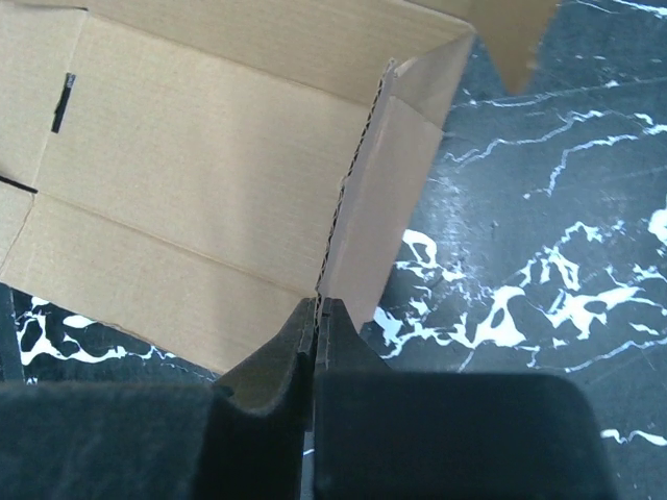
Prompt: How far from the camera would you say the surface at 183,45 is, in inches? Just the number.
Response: 8.5

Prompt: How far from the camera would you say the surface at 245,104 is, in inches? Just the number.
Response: 8.4

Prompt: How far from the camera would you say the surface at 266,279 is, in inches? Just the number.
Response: 8.4

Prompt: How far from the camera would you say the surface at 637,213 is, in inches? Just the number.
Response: 7.6

